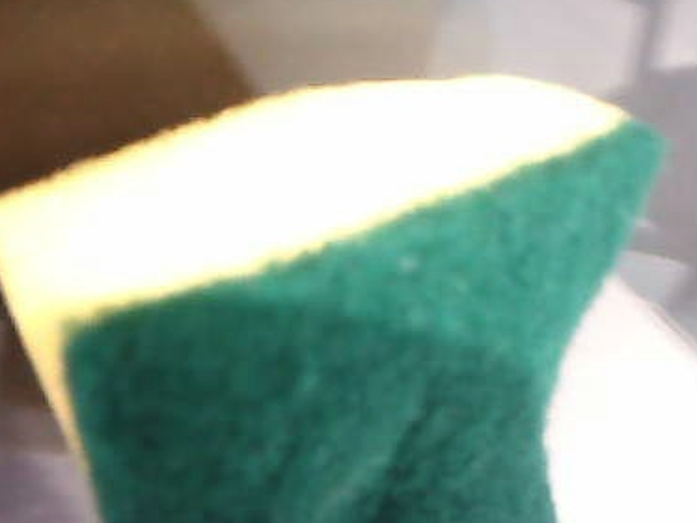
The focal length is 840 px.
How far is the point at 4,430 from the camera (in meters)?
0.59

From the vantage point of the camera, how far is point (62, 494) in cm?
55.4

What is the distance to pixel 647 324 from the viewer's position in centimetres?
70.7

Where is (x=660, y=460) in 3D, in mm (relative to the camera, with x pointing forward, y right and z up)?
(609, 224, -143)

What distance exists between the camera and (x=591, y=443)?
2.023ft

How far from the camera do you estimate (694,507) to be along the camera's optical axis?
1.914 ft

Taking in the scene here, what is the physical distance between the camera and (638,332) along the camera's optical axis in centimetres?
70.1

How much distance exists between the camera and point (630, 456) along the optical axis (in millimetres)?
610

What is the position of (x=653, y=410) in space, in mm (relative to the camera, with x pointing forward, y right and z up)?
(642, 231, -113)

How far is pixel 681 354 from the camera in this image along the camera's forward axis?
687 millimetres

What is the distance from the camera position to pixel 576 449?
0.61 metres
